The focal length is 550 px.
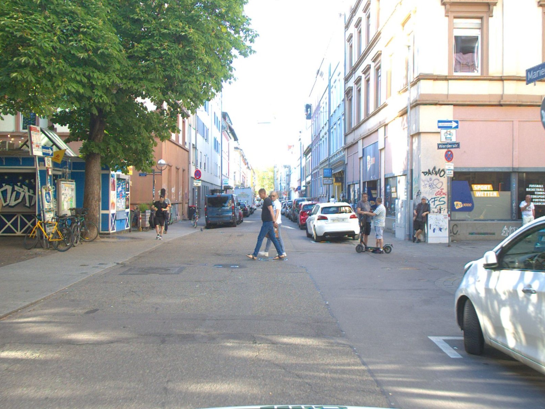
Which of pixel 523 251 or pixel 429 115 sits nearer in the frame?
pixel 523 251

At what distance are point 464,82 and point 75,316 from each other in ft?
57.3

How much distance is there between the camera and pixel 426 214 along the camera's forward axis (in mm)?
20140

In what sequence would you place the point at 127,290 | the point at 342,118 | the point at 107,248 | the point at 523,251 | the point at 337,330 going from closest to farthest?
the point at 523,251 → the point at 337,330 → the point at 127,290 → the point at 107,248 → the point at 342,118

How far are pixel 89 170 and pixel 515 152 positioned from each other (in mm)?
15817

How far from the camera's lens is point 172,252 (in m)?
16.4

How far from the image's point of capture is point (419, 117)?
20532 millimetres

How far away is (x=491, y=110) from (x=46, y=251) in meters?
16.2

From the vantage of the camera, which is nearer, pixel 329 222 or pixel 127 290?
pixel 127 290

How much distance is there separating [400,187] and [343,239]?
3.66m

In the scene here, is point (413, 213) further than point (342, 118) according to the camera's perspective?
No

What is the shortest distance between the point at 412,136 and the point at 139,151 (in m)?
10.7

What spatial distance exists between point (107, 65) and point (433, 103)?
39.5 ft

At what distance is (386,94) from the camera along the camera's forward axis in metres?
26.7

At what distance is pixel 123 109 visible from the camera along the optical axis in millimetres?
19383

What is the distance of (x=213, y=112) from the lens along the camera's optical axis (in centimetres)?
6300

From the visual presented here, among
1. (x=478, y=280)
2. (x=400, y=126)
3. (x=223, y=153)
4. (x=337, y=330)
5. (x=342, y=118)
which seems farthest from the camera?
(x=223, y=153)

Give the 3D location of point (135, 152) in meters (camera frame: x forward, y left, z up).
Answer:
(21.43, 5.32, 1.92)

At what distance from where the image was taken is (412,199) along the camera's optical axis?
69.6ft

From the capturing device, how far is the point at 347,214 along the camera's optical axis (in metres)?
21.4

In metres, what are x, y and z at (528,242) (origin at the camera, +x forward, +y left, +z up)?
(4.87, -2.27, -0.32)

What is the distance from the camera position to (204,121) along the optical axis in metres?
53.2

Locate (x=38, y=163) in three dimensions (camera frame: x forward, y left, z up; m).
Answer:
(16.39, 6.96, 1.17)
